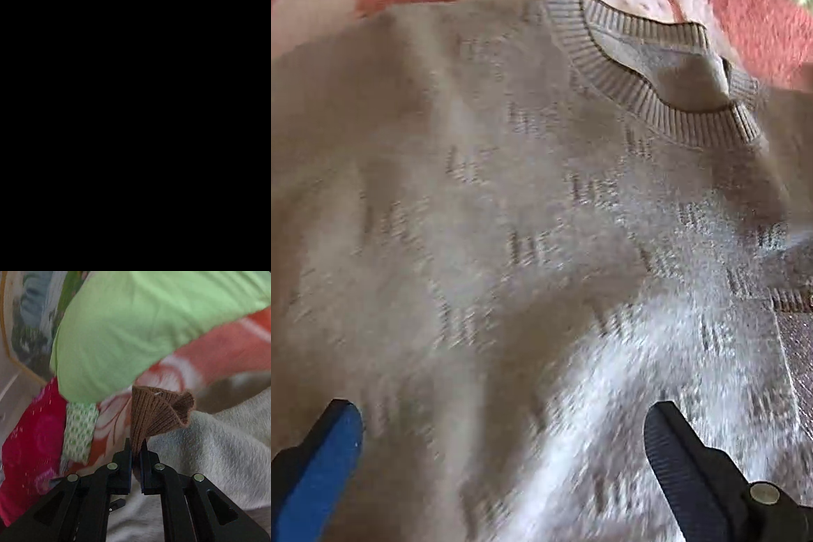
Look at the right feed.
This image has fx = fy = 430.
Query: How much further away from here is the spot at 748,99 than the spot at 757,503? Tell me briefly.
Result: by 21.0 centimetres
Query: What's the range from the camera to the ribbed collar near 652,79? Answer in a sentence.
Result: It's roughly 24.9 centimetres from the lens.
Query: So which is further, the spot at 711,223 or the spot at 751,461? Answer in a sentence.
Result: The spot at 711,223 is the more distant one.
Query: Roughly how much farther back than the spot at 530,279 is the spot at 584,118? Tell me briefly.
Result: Around 4.7 centimetres deeper.
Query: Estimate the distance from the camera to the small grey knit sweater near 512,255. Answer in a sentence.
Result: The small grey knit sweater near 512,255 sits about 17.9 centimetres away.
